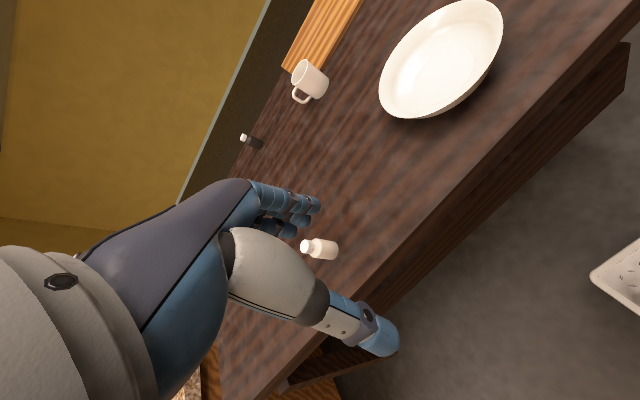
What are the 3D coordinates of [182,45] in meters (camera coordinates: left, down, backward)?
(2.760, -3.101, -4.787)

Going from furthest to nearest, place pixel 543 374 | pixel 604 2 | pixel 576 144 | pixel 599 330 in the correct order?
pixel 576 144 > pixel 543 374 > pixel 599 330 > pixel 604 2

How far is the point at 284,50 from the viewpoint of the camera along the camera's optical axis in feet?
11.528

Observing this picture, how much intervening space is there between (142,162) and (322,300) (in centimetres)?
720.6

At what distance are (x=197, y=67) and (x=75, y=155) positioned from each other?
10.713 feet

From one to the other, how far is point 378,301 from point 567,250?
0.745m

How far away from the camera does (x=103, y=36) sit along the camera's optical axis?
4278mm

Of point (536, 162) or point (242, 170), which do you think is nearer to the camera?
point (536, 162)

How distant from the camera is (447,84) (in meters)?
0.455

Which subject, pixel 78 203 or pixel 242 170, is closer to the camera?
pixel 242 170

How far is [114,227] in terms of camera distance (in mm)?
6483

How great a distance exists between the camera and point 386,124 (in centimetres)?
55.1

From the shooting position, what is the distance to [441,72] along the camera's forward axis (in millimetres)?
470

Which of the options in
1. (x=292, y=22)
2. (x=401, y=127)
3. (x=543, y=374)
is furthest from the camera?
(x=292, y=22)

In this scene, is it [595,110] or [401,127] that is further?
[595,110]

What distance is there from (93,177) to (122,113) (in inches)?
69.96

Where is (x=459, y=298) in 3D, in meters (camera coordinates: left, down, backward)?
(-0.664, 0.468, -1.134)

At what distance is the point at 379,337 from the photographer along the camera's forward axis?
104 mm

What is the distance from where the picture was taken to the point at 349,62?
0.716m

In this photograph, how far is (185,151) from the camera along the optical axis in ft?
19.809

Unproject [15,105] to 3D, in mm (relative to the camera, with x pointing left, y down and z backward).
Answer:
(5558, -1725, -4352)

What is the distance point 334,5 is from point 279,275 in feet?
3.391

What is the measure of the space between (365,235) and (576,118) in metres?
0.797
